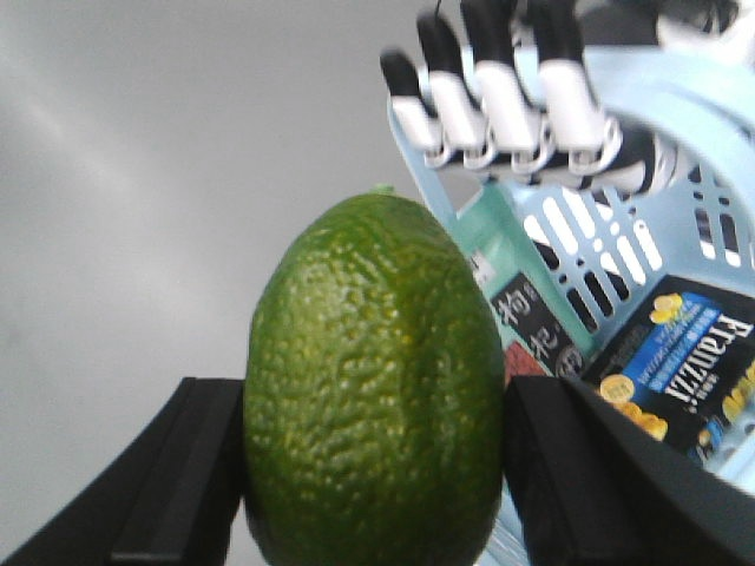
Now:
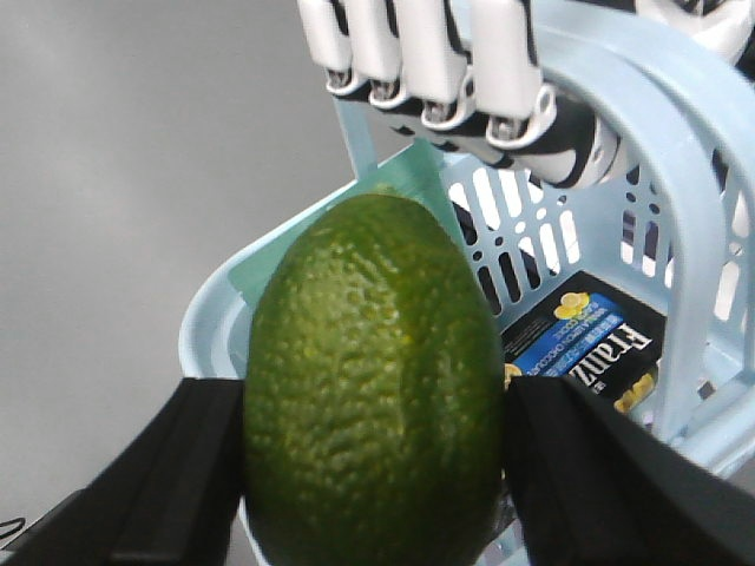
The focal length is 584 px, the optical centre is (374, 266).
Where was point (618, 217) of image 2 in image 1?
[691, 217]
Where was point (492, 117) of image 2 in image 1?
[571, 154]
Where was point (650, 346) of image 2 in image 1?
[753, 331]
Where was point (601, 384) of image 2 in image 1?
[714, 378]
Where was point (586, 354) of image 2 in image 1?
[692, 351]
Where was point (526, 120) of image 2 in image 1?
[600, 149]
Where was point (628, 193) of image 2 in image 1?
[694, 192]
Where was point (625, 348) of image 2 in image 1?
[729, 338]
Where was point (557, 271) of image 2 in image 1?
[643, 279]
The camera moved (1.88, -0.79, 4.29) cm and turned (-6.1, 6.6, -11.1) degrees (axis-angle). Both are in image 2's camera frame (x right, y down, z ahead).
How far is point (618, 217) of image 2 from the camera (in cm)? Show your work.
In image 1: (691, 217)
Lens distortion: small
Corrected for the turn = (691, 217) rotated by (6.1, -6.6, 11.1) degrees = (620, 212)
Parallax in y = 212 − 217 = -5 px, too small to triangulate
Estimated depth ≈ 42.4 cm
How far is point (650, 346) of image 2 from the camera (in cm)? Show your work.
In image 1: (753, 331)
Lens distortion: small
Corrected for the turn = (753, 331) rotated by (6.1, -6.6, 11.1) degrees = (648, 327)
Parallax in y = 327 − 346 = -19 px
Pixels from centre = 327 − 266 = 61 px
Depth = (focal length × move down − pixels from centre × move ahead) / parallax = (584 × (-0.79) − 61 × 4.29) / (-19) = (-461.36 − 261.69) / (-19) = -723.05 / (-19) = 38.1 cm
